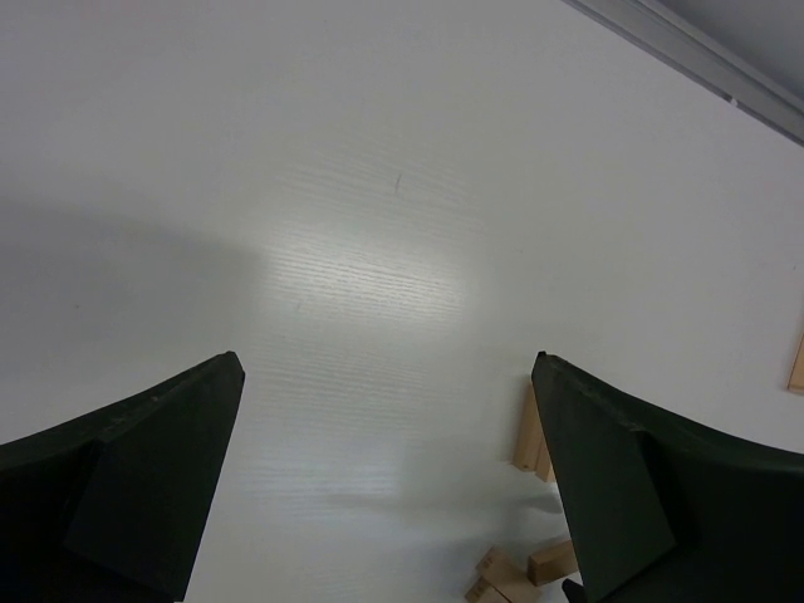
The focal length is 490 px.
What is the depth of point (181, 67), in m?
0.277
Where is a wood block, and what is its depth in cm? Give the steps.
Pixel: (550, 564)
Endpoints: (546, 549), (556, 579)
Size in pixels = √((556 − 546)² + (579 − 549)²) = 32 px
Actual size ≈ 2.9 cm
Distance from the camera = focal length × actual size ÷ size in pixels = 490 × 2.9 ÷ 32 = 44.4 cm
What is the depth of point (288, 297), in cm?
32.5
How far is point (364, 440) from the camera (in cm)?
36.6
